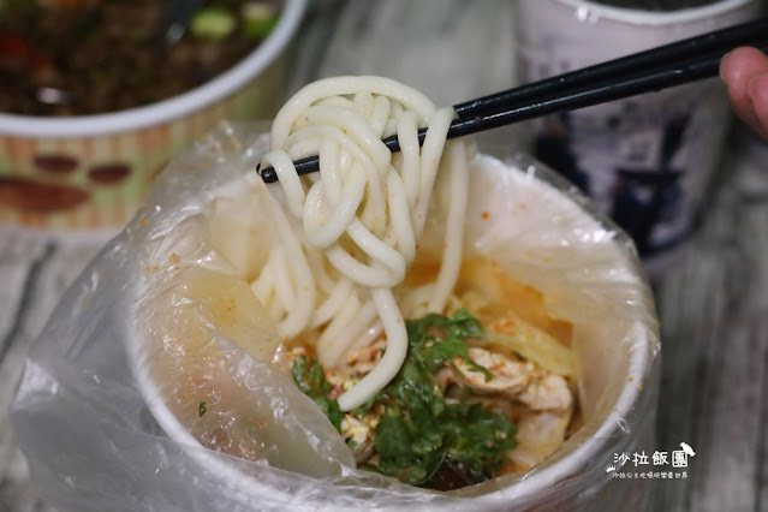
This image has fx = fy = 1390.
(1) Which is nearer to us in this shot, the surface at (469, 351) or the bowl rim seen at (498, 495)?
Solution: The bowl rim seen at (498, 495)
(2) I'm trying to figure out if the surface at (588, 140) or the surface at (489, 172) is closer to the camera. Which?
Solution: The surface at (489, 172)
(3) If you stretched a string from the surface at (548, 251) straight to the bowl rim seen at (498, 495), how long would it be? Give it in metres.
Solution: 0.100 m
